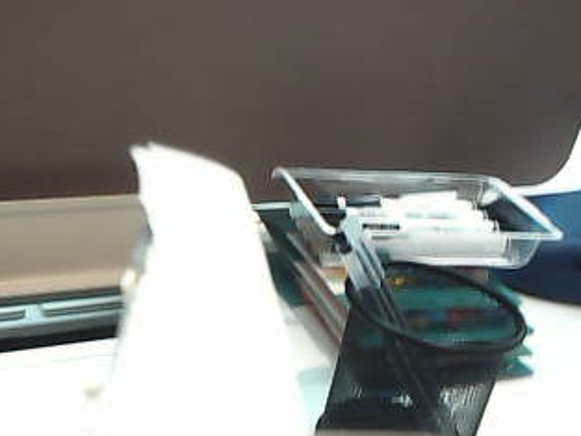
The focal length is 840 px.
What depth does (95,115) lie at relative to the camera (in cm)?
58.9

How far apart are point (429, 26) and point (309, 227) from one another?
234 millimetres

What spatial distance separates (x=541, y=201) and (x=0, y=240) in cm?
44.2

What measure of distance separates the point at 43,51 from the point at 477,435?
0.365 metres

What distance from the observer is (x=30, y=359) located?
492 mm

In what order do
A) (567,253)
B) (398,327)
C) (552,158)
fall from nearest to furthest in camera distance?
(398,327) → (567,253) → (552,158)

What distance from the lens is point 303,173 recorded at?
1.999 feet

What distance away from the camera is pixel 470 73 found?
739mm

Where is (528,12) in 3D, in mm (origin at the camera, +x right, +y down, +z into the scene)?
(195, -171, 737)

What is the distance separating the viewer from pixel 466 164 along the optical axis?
0.789 meters

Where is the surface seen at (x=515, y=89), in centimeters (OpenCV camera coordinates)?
(19.4, -11.2, 77.3)

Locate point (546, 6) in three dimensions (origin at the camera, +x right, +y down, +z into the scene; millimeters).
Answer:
(212, -177, 744)

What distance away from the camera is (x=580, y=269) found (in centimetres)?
68.0

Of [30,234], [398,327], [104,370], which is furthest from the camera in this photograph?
[30,234]

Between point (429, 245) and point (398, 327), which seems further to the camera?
point (429, 245)

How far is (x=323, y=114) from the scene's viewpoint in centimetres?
68.6

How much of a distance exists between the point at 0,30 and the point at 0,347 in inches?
8.01

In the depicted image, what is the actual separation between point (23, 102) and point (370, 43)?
275mm

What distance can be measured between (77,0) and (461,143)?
37.8 cm

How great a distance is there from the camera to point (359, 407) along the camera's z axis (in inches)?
18.27

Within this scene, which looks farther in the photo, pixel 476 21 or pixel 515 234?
pixel 476 21

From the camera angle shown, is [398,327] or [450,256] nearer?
[398,327]

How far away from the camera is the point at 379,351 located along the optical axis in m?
0.441
